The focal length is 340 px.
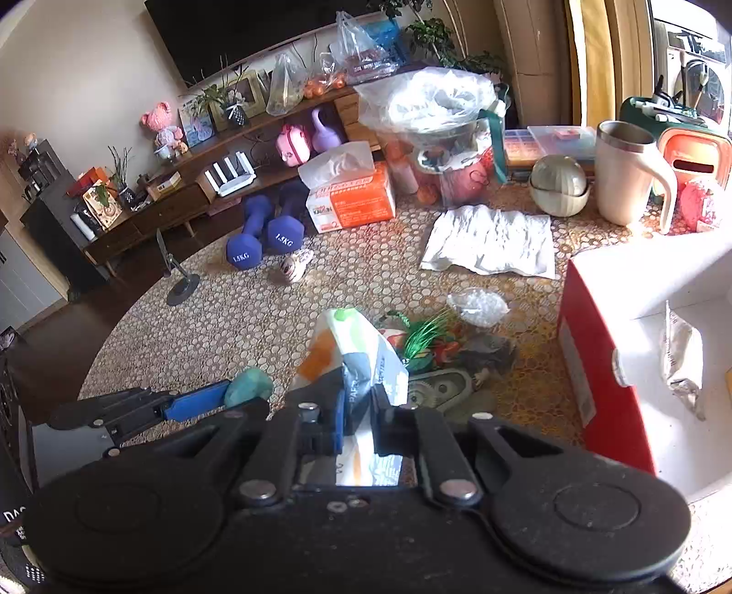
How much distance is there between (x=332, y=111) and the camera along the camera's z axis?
144.3cm

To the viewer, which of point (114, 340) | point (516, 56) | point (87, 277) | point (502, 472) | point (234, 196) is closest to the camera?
point (502, 472)

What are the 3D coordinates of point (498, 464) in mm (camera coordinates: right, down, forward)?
(31, 33, 65)

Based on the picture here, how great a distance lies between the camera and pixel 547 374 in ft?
0.945

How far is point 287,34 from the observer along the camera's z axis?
126.6 centimetres

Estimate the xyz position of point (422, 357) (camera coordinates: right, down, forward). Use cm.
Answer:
(5.9, 4.3, 31.4)

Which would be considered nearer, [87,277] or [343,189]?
[343,189]

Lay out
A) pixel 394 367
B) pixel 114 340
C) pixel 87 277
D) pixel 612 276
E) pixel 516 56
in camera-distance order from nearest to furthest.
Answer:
pixel 394 367 < pixel 612 276 < pixel 114 340 < pixel 516 56 < pixel 87 277

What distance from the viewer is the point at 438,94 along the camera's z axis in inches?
15.16

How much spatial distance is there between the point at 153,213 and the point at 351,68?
1364mm

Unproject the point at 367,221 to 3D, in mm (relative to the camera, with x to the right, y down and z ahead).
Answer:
(14, -142, 525)

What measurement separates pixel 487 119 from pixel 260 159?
5.502ft

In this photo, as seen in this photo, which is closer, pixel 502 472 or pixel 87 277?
pixel 502 472

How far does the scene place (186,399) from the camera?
0.197 metres

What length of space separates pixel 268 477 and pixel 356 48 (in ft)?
5.729

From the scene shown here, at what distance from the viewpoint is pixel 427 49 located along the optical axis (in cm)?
127.8

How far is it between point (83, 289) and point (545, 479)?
3.100 metres

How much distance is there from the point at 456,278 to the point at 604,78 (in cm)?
141.2

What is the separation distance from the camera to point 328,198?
49.9cm

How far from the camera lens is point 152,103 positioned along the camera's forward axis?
1.490 meters

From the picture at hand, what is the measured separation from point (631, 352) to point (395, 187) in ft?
1.363

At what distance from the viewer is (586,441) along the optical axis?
0.229m
